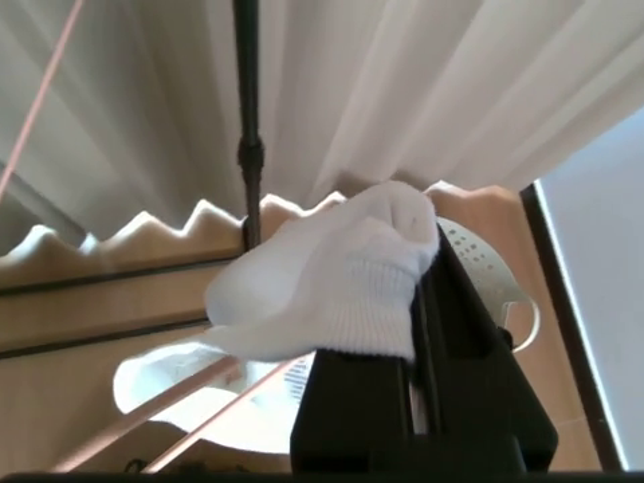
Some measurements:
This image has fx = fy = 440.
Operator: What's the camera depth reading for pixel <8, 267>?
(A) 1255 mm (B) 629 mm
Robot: (A)
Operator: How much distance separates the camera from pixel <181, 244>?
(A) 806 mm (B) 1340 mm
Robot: (B)
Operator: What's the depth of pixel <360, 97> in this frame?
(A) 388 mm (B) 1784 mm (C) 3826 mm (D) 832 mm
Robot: (D)
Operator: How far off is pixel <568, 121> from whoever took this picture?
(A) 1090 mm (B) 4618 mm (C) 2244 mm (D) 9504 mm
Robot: (A)
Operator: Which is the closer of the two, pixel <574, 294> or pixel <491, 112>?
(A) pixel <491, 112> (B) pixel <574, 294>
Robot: (A)
